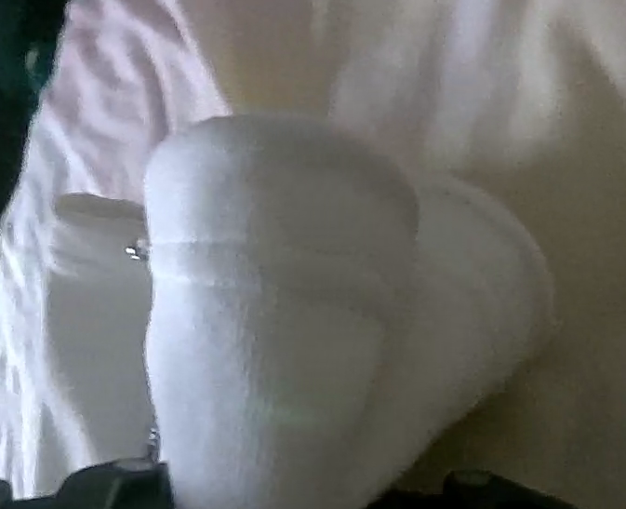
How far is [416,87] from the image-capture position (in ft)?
0.65

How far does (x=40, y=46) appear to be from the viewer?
3.178 feet

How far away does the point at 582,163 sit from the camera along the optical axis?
0.487 ft

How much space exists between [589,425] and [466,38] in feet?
0.36

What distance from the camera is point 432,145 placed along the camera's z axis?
0.19 metres

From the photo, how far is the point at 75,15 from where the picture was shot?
1.654 feet

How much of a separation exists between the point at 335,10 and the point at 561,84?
0.10 m

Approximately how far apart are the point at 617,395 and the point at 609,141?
5.5 centimetres

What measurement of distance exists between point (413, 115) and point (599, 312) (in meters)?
0.09

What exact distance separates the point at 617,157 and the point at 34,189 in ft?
1.42

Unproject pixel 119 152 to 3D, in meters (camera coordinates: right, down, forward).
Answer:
(-0.104, -0.057, 0.363)

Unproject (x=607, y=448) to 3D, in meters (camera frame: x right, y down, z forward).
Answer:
(0.062, 0.039, 0.129)

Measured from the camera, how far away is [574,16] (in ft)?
0.51

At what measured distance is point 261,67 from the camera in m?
0.26

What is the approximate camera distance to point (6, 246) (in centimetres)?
51.6

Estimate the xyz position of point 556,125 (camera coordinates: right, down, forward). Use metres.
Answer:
(0.059, -0.031, 0.156)

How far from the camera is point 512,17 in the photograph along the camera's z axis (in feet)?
0.57

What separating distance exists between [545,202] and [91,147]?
1.023 feet
